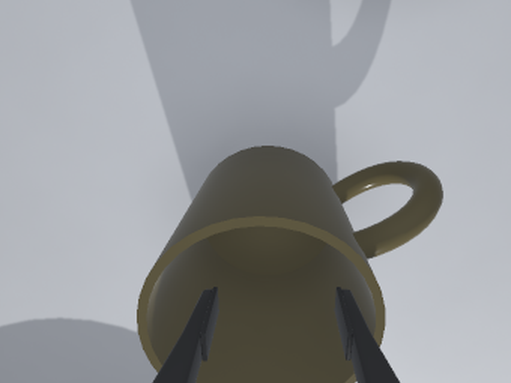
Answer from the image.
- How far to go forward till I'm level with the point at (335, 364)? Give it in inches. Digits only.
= 0.8
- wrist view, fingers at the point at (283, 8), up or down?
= up
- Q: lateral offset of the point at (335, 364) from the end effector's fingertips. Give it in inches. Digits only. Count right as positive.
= +0.8
